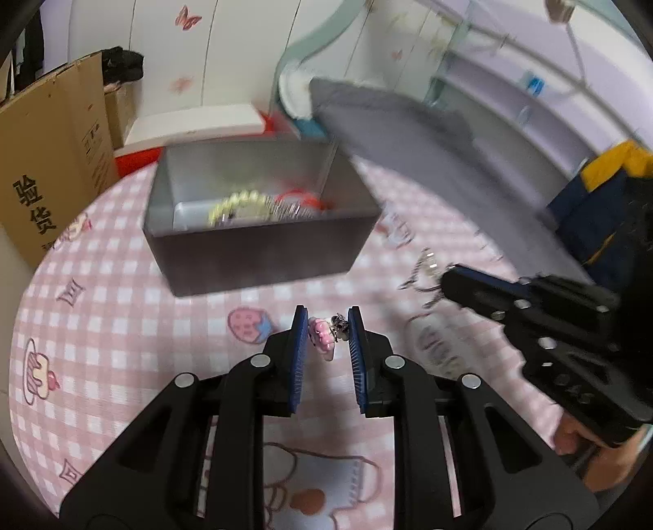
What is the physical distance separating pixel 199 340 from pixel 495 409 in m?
0.156

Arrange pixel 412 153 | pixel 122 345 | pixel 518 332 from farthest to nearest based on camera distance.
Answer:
pixel 412 153 > pixel 122 345 > pixel 518 332

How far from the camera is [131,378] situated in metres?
0.105

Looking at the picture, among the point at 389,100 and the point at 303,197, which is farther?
the point at 389,100

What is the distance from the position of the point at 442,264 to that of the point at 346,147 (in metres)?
0.735

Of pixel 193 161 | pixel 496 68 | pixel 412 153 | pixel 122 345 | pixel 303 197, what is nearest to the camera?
pixel 122 345

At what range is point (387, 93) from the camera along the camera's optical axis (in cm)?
109.4

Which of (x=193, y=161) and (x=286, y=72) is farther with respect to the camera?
(x=286, y=72)

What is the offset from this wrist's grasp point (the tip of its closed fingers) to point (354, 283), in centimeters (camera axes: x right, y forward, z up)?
(2.1, 6.7, 0.9)

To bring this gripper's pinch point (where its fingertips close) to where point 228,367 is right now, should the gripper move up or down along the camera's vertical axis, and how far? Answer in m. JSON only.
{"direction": "down", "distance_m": 0.036}

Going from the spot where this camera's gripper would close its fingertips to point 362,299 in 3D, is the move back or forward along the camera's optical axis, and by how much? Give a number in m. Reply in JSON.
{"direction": "forward", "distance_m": 0.059}

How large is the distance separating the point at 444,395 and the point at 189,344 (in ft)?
0.469

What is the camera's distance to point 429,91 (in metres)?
1.478

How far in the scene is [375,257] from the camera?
222 mm

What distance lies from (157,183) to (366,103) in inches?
45.77

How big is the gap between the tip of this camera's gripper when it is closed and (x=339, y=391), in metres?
0.055

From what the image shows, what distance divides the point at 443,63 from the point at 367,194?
6.201ft

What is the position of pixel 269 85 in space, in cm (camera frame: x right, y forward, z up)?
(-30.6, 108.9, 86.8)

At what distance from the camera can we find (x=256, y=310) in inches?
6.39

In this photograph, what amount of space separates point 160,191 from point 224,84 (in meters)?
1.222

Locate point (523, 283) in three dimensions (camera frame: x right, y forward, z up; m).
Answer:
(0.110, 0.111, -0.018)

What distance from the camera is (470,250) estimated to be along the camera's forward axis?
27.2 cm

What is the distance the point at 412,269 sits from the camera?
225 millimetres

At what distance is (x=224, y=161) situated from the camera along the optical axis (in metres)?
0.180

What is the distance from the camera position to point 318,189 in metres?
0.238

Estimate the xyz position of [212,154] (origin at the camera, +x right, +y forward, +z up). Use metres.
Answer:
(-0.089, 0.170, 0.075)

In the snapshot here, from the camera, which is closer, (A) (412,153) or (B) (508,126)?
(A) (412,153)
